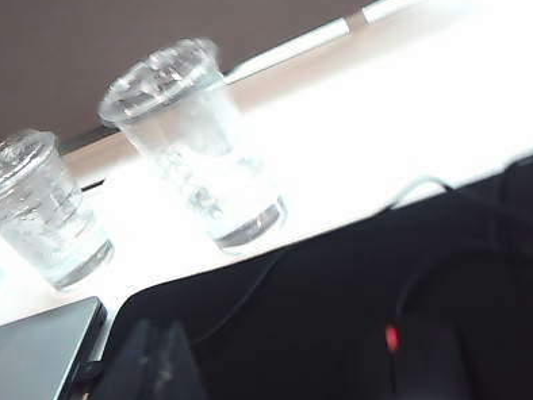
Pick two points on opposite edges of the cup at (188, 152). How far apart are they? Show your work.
Real size ~ 15.7 cm
Opposite edges: (147, 58), (231, 249)
Size in pixels = sqrt((231 - 147)**2 + (249 - 58)**2) = 209 px
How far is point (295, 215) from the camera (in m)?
0.465
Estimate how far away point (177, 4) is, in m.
0.697
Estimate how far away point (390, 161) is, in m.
0.461
